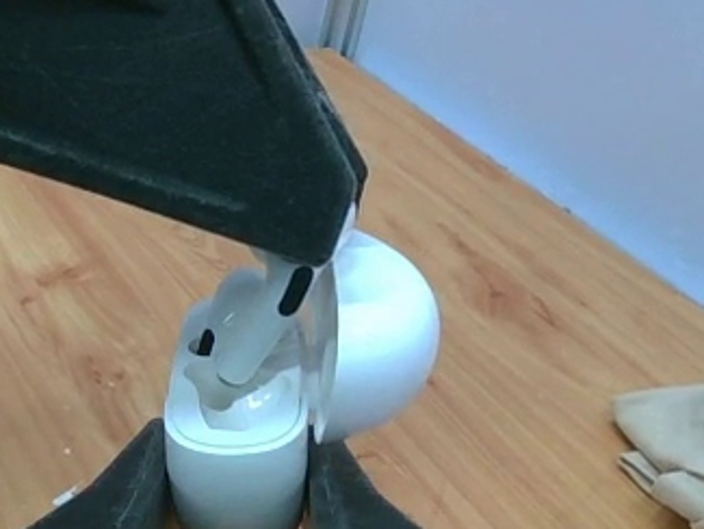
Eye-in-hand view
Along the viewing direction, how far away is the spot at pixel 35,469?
35.7 cm.
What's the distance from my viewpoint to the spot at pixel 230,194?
10.4 cm.
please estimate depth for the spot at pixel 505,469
43.4 cm.
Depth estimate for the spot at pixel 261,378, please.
12.0 cm.
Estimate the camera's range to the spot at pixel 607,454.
46.5 cm.
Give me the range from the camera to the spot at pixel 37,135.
9.7 cm.
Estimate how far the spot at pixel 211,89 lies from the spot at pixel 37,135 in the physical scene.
2.1 cm.
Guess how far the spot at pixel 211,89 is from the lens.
10.1 cm.
